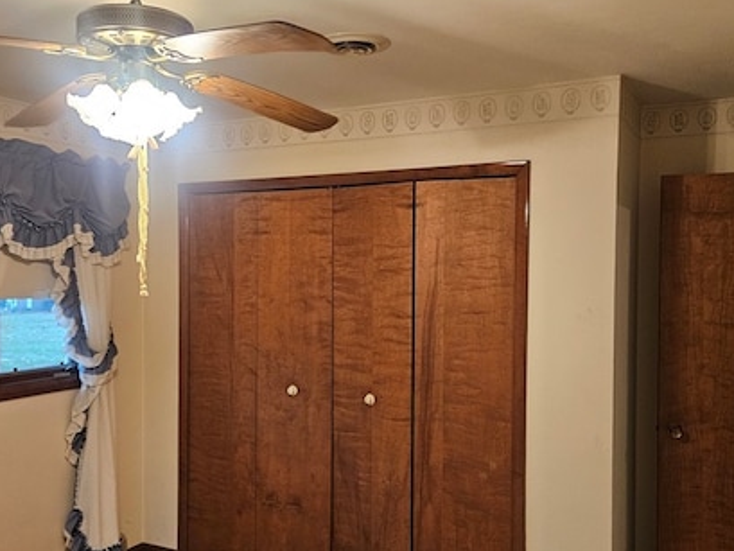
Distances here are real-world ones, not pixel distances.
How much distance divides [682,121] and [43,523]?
3544 millimetres

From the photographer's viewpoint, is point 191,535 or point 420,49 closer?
point 420,49

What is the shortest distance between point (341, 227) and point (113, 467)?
1680 mm

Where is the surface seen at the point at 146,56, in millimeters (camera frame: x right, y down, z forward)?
(-542, -535, 1883)

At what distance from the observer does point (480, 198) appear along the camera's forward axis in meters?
3.37

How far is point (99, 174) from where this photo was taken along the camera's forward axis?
12.6 ft

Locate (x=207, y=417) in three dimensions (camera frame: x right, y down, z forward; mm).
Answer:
(-847, 751, 4029)

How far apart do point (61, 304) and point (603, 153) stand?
2.56 metres

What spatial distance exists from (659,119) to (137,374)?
2.95m

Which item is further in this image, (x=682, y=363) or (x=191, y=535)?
(x=191, y=535)

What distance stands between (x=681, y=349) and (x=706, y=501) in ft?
2.21

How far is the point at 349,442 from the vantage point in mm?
3663

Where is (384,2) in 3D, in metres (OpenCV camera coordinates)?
(0.05, -0.77, 2.21)

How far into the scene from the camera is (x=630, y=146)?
134 inches

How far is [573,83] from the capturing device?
10.4 ft

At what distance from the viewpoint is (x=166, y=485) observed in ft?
13.6

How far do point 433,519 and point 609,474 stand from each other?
0.81 metres

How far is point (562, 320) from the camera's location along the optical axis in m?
3.20

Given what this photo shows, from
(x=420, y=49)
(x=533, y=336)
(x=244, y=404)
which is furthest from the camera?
(x=244, y=404)

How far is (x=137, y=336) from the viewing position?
417cm

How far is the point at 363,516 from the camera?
11.9 ft

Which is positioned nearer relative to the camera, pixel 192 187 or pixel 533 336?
pixel 533 336

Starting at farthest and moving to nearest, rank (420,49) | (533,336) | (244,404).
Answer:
(244,404)
(533,336)
(420,49)
